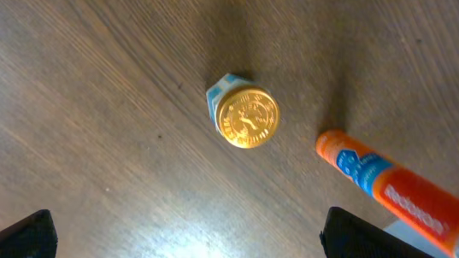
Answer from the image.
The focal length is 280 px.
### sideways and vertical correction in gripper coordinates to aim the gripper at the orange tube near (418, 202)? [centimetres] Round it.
12 cm to the right, 3 cm down

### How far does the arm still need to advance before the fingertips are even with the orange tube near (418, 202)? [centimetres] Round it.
roughly 4 cm

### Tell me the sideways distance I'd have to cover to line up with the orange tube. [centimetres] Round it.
12 cm to the right

